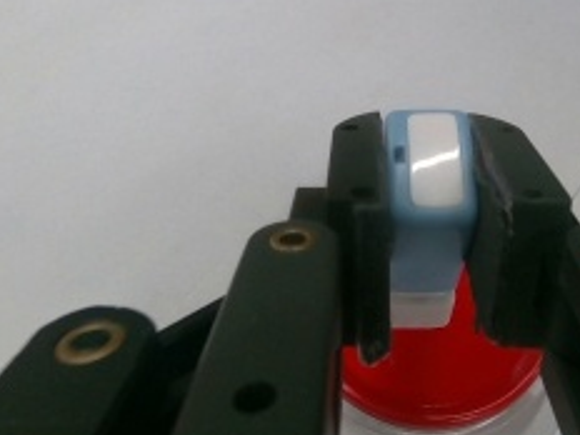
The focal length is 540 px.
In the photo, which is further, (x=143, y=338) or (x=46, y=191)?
(x=46, y=191)

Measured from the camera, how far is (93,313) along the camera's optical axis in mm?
71

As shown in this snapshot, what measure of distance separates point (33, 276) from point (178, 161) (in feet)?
0.198

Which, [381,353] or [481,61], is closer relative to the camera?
[381,353]

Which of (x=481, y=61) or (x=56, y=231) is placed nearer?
(x=56, y=231)

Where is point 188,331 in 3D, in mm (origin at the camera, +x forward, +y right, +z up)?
(79, -14, -16)

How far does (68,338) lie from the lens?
0.067m

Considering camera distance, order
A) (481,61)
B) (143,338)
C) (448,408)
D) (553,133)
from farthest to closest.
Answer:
(481,61) → (553,133) → (448,408) → (143,338)

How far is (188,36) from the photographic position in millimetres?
249

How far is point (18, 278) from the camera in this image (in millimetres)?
189

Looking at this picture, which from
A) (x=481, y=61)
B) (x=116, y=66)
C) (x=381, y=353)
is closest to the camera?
(x=381, y=353)

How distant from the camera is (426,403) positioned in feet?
0.450

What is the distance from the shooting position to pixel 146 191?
203 millimetres

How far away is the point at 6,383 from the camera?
0.061 metres

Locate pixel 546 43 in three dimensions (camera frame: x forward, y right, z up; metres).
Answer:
(0.224, 0.113, 0.078)

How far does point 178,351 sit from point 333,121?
150 mm

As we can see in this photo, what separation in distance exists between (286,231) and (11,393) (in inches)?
1.54

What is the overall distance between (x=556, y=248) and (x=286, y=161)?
13.4cm

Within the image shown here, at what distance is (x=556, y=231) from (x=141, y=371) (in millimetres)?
61

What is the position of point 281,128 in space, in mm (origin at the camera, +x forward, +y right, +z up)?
(213, -3, 34)

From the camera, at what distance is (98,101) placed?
0.232 meters

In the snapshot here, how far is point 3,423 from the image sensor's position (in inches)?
2.19

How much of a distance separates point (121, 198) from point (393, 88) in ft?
0.368
